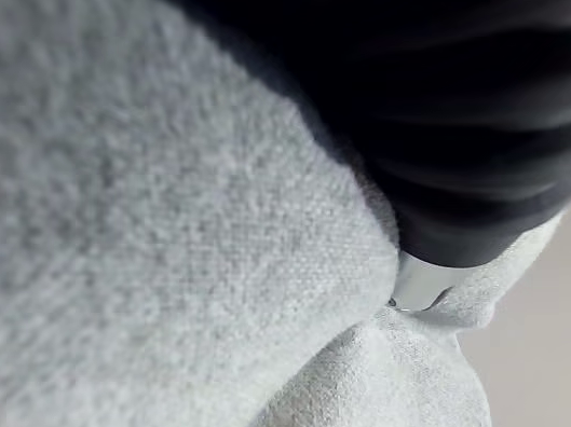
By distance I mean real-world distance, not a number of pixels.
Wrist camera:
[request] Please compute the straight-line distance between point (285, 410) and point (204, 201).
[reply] 5.6 cm
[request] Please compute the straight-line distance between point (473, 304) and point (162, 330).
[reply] 10.1 cm
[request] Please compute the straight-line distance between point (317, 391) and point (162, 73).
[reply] 7.9 cm
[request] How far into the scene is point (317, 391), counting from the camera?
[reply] 8.2 cm
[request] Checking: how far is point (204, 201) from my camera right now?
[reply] 6.4 cm
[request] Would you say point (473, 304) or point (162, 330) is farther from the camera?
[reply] Point (473, 304)
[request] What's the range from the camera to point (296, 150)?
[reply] 6.8 cm
